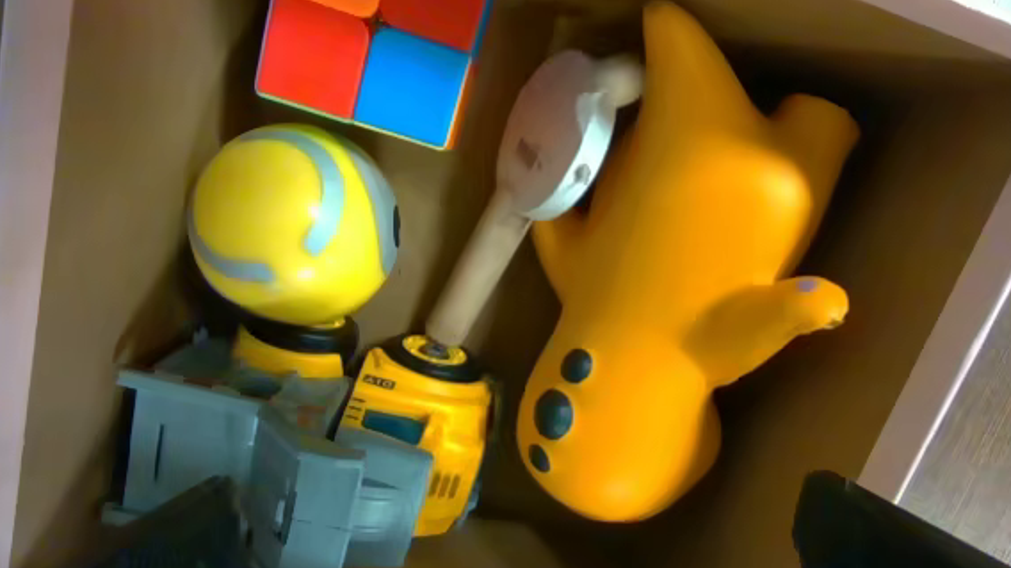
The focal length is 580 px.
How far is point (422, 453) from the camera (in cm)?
16.3
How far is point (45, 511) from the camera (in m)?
0.13
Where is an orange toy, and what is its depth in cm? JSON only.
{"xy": [664, 264], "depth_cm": 15.2}
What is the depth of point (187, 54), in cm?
13.9
